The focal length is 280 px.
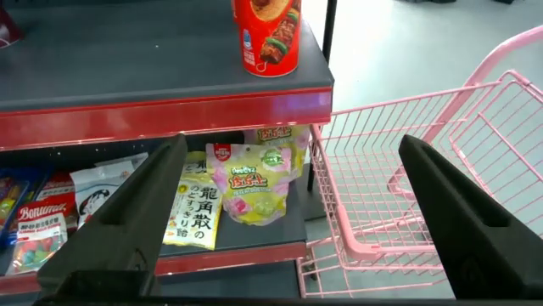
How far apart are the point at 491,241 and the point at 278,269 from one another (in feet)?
2.675

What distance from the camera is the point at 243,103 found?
1.007ft

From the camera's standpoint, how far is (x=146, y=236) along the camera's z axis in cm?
8.5

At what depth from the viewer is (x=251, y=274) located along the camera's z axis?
2.638ft

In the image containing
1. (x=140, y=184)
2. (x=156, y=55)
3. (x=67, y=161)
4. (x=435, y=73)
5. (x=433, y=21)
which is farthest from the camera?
(x=433, y=21)

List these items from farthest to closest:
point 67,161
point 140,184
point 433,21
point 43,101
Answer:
point 433,21
point 67,161
point 43,101
point 140,184

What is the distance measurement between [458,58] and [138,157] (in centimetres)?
218.0

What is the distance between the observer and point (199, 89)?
0.987 feet

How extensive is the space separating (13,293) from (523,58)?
2.849 m

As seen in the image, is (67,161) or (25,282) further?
(67,161)

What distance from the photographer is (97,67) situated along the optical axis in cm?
33.8

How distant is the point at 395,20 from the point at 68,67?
249.9 cm

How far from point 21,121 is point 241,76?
0.240m

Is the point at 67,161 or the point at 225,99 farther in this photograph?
the point at 67,161

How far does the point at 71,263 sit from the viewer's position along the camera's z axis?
0.214 ft

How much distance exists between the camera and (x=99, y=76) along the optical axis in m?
0.324

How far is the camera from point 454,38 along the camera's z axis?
208.6 centimetres

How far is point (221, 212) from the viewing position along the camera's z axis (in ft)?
2.163

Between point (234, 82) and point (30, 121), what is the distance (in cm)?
22.3

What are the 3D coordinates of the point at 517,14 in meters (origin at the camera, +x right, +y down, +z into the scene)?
(2.062, -1.152, 2.284)

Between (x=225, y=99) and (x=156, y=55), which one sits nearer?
(x=225, y=99)

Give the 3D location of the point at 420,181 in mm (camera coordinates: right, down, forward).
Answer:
(59, 11, 108)

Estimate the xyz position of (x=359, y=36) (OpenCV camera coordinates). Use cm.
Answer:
(68.5, -89.7, 211.2)
